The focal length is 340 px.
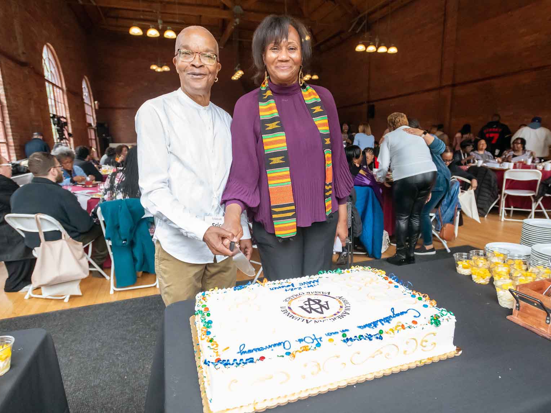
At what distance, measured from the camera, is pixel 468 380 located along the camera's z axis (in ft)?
2.25

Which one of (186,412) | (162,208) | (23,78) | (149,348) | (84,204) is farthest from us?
(23,78)

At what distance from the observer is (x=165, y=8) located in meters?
11.5

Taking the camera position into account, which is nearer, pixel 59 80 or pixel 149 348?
pixel 149 348

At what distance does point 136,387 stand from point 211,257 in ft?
3.35

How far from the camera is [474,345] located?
797 millimetres

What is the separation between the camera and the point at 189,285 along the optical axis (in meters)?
1.30

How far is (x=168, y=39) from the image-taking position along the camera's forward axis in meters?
14.4

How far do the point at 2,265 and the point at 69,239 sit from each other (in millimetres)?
1814

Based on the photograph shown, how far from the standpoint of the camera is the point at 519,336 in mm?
830

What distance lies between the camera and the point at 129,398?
5.63 feet

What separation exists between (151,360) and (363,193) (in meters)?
2.42

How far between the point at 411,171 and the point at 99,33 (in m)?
15.1

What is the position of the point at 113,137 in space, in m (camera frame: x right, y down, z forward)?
(-7.02, -2.97, 14.81)

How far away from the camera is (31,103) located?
758 centimetres

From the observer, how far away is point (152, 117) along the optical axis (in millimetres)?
1121

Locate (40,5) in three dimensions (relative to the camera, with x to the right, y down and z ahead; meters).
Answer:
(-5.73, -4.91, 8.38)

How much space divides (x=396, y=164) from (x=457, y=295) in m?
2.38

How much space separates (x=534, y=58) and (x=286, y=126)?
8.69 metres

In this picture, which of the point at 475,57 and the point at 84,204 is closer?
the point at 84,204

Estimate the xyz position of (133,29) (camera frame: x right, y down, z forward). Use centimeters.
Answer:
(-369, -461, 887)

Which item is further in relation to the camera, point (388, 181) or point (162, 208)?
point (388, 181)

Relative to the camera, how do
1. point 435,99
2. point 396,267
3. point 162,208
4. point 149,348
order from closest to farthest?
point 162,208 → point 396,267 → point 149,348 → point 435,99
